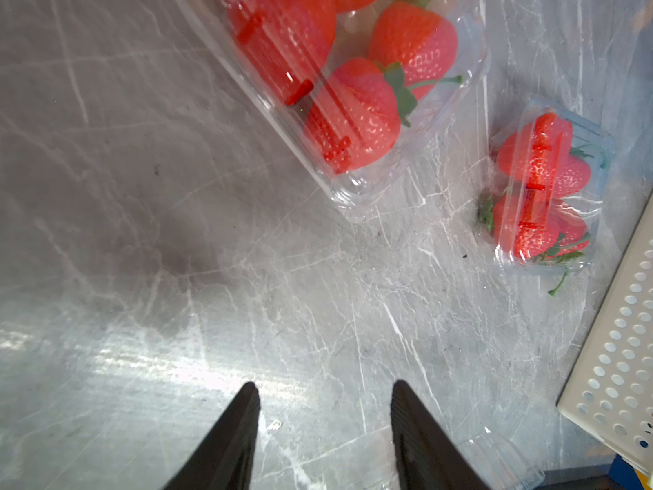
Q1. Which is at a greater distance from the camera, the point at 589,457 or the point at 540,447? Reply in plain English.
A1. Of the point at 589,457 and the point at 540,447, the one farther from the camera is the point at 589,457.

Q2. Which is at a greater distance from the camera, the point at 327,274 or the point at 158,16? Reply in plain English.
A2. Of the point at 327,274 and the point at 158,16, the one farther from the camera is the point at 327,274.

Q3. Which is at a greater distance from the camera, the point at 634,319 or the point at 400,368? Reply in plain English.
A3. Of the point at 634,319 and the point at 400,368, the one farther from the camera is the point at 634,319.

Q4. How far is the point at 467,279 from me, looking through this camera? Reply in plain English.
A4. The distance from the camera to the point at 467,279 is 21.1 cm.

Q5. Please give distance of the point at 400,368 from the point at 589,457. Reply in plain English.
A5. The real-world distance between the point at 400,368 and the point at 589,457 is approximately 48.9 cm.

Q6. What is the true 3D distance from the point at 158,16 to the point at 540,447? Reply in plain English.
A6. Between the point at 158,16 and the point at 540,447, the distance is 50.7 cm.

